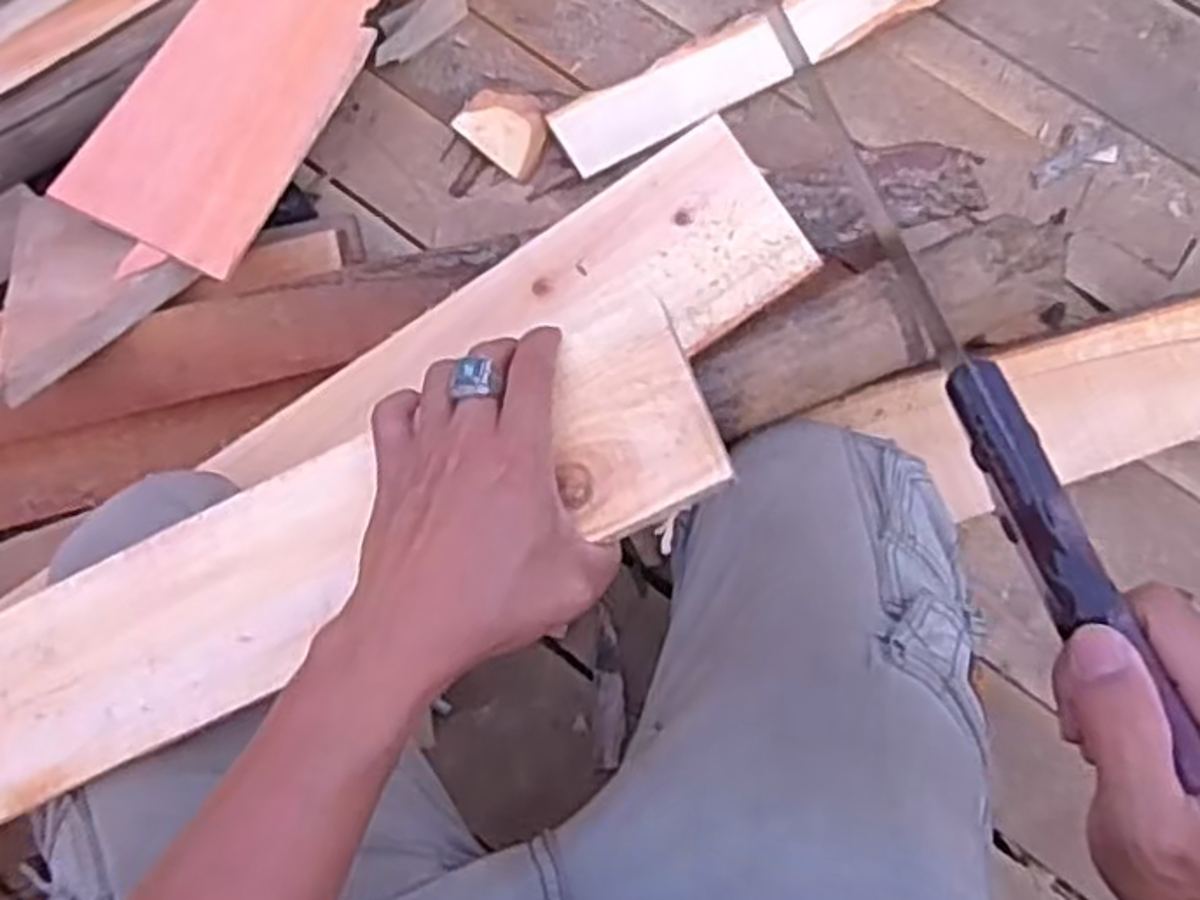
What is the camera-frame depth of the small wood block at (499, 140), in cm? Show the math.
Opposite edges: (466, 103), (538, 164)
True span across the line of sight ≈ 7.5 cm
Apparent span = √((538 − 466)² + (164 − 103)²) = 94 px
Focal length ≈ 1060 px
Distance = focal length × true span ÷ apparent span = 1060 × 7.5 ÷ 94 = 84.6 cm
